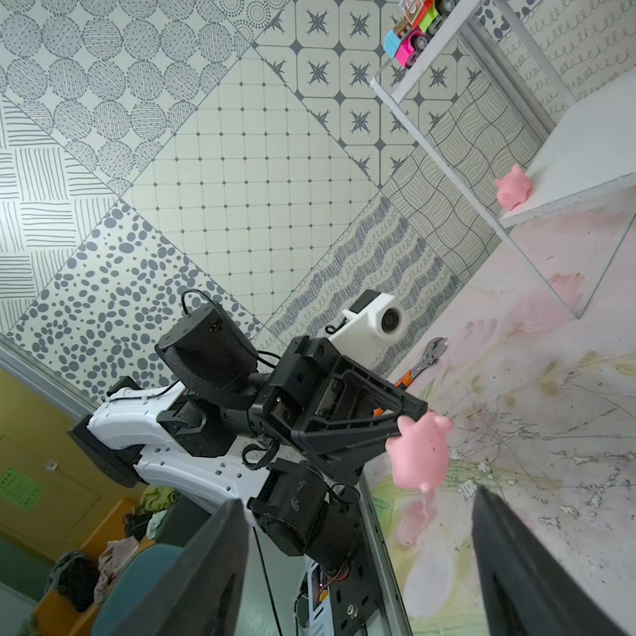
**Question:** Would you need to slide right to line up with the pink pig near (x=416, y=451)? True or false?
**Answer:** True.

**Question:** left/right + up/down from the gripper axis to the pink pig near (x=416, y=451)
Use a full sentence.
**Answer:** To line the gripper up with the pink pig near (x=416, y=451) in its own frame, it should move 0.031 m to the right and 0.063 m down.

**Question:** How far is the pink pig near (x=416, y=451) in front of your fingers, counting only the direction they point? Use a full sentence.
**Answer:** To be level with the pink pig near (x=416, y=451), the gripper must still advance 0.080 m.

